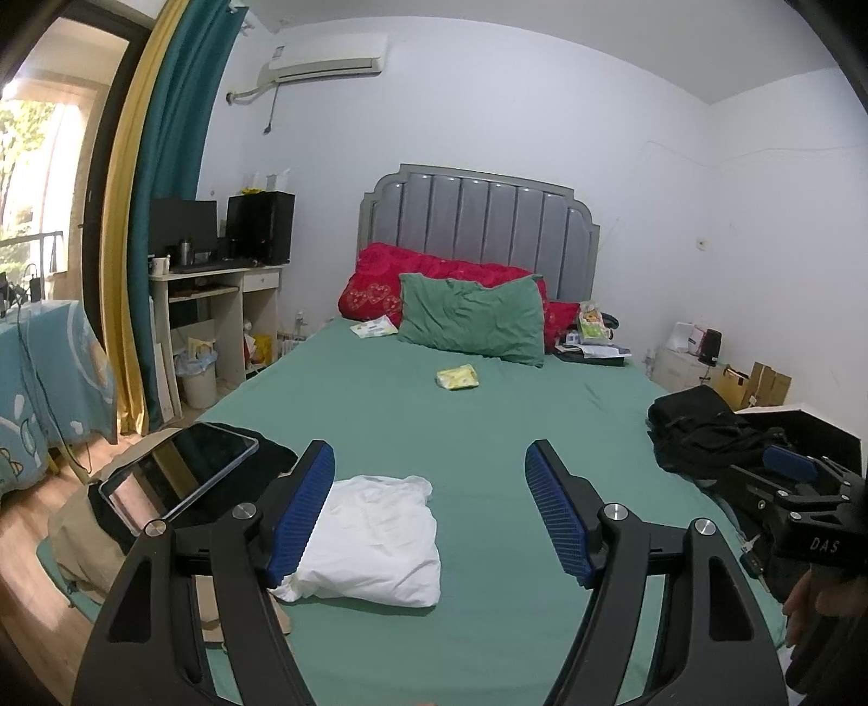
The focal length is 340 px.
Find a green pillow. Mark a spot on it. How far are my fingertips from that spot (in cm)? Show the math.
Where the fingertips would meet: at (428, 443), depth ≈ 13.1 cm
Green pillow: at (447, 315), depth ≈ 136.8 cm
Ahead = object depth − fingertip depth = 136.8 − 13.1 = 123.7 cm
Right of the fingertips ≈ 7.7 cm
Down from the fingertips ≈ -20.3 cm
Total distance = √(ahead² + right² + down²) = √(123.7² + 7.7² + (-20.3)²) = 125.6 cm
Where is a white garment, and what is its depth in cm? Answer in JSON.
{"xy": [372, 547], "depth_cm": 34.3}
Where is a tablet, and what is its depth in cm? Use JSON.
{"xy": [161, 484], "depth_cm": 31.6}
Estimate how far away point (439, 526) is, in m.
0.461
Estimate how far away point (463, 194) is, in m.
1.756
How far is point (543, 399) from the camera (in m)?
0.965
